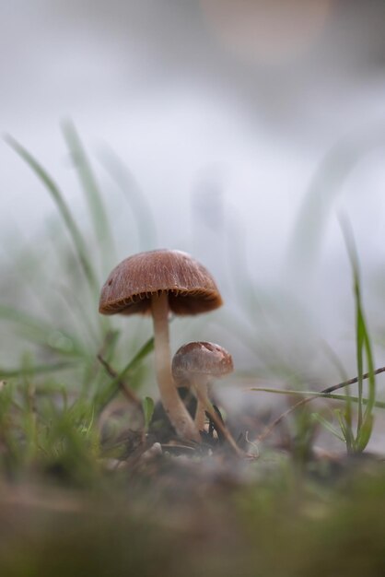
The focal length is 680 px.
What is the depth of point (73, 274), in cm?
20.5
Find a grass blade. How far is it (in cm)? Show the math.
Pixel: (61, 209)
Opposite edges: (7, 135), (98, 292)
Size in pixels = √((98 − 7)² + (292 − 135)²) = 181 px
Actual size ≈ 4.6 cm
Distance from the camera = focal length × actual size / size in pixels = 680 × 4.6 / 181 = 17.3 cm
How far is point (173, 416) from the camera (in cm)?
14.0
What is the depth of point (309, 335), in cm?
19.2
